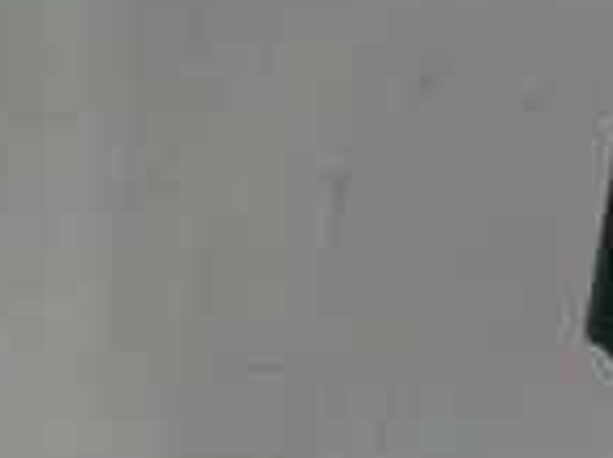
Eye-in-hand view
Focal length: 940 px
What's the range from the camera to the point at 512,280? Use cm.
21.0
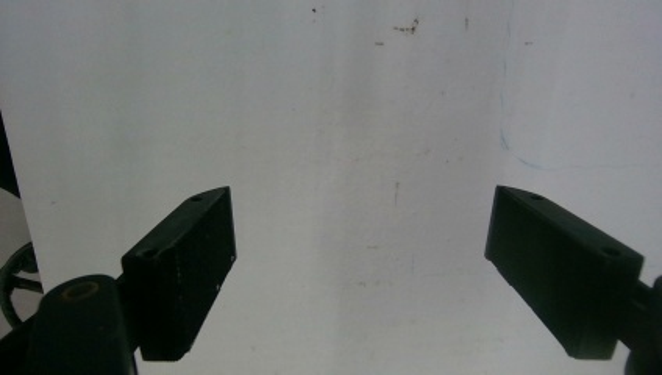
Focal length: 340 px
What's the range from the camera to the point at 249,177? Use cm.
21.0
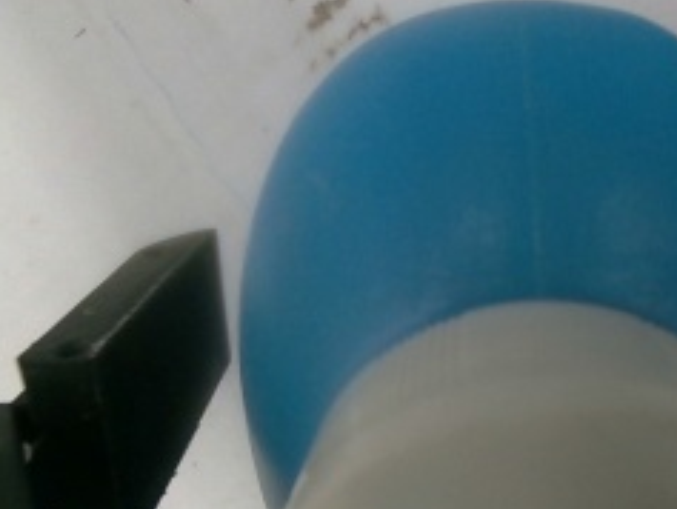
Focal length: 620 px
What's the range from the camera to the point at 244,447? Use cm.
25.4
